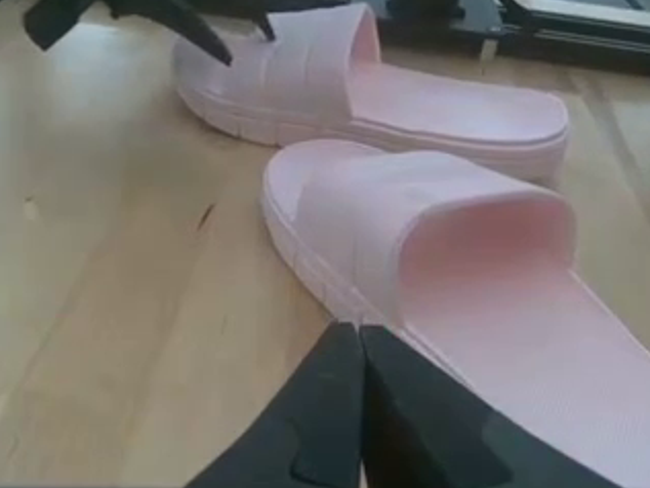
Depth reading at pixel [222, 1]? 549 millimeters
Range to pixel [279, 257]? 310 millimeters
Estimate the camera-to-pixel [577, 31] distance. 568 millimeters
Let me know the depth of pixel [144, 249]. 300 millimeters
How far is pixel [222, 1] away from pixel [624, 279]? 384 millimeters
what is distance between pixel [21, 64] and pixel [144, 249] 222 millimeters
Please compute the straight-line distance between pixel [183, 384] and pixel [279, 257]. 88 millimeters
